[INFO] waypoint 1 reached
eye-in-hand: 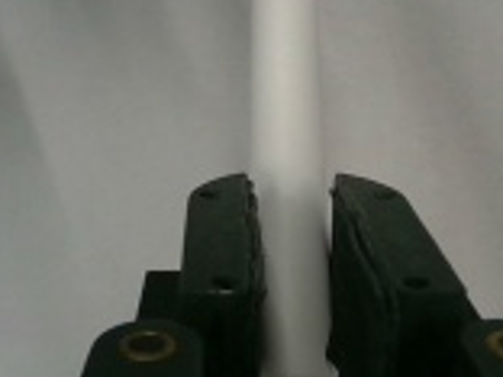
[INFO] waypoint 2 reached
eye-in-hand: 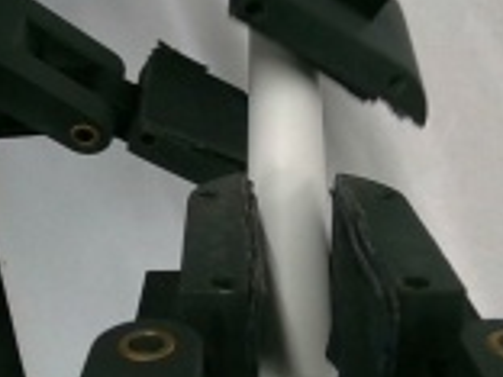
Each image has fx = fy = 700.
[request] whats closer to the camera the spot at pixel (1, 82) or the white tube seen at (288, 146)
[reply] the white tube seen at (288, 146)
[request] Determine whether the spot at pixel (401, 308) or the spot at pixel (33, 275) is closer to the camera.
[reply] the spot at pixel (401, 308)
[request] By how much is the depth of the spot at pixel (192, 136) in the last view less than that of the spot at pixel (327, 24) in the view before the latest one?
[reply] 75 millimetres
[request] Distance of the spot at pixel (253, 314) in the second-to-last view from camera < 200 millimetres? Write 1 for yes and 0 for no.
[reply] 1
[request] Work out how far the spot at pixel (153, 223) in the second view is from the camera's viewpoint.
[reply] 183 millimetres
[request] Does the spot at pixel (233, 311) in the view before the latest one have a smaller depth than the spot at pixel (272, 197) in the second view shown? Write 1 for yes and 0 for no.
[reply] 1
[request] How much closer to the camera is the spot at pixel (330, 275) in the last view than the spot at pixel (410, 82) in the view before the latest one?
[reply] 88 millimetres
